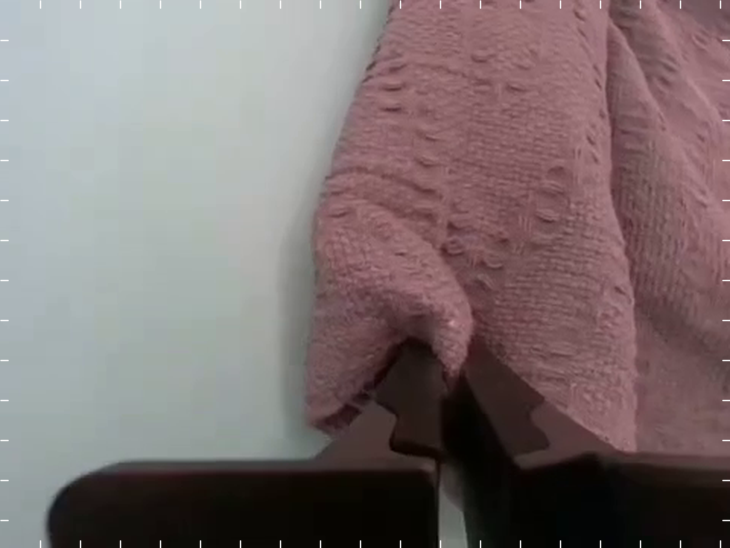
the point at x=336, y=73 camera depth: 16.4 cm
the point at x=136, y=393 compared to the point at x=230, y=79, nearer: the point at x=136, y=393
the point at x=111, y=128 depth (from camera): 13.9 cm
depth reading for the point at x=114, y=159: 13.6 cm
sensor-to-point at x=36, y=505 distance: 10.3 cm
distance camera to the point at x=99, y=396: 11.3 cm
